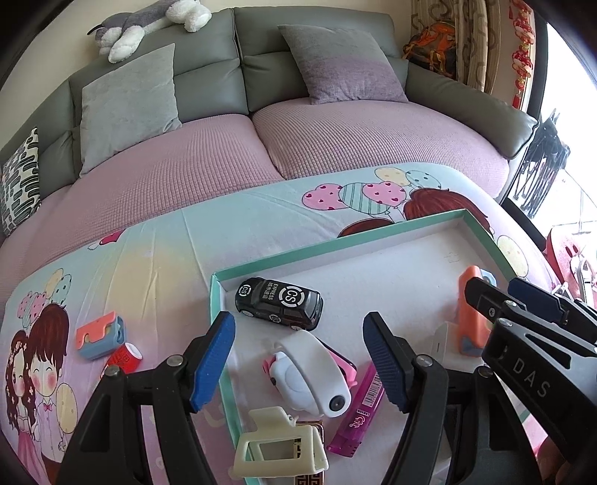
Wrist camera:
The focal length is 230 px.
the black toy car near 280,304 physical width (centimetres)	3.3
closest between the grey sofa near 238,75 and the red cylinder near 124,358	red cylinder
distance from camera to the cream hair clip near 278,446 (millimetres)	124
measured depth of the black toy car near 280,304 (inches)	6.6
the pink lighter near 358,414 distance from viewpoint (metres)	0.128
